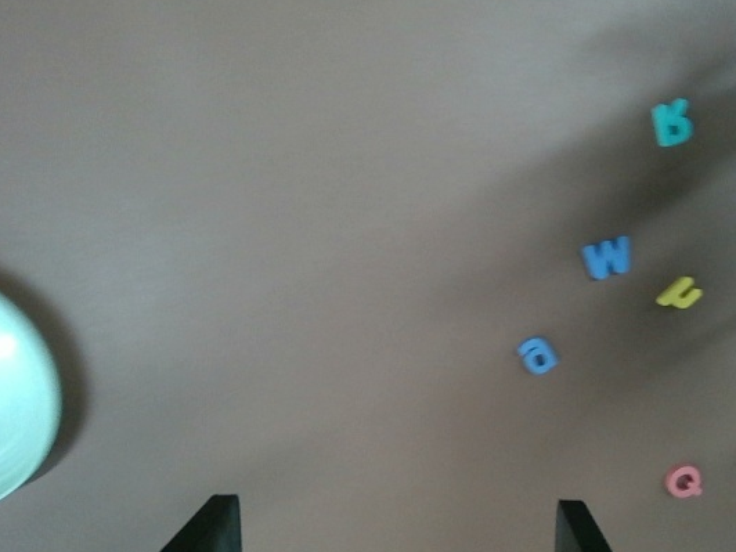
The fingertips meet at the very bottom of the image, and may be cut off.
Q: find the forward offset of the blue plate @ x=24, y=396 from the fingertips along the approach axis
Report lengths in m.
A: 0.248
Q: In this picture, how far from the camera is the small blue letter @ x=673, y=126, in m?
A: 0.449
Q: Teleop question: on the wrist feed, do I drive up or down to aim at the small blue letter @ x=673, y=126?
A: up
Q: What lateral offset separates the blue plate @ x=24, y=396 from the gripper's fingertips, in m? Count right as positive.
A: -0.309
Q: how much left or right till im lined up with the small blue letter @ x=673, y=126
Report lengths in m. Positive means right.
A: +0.212
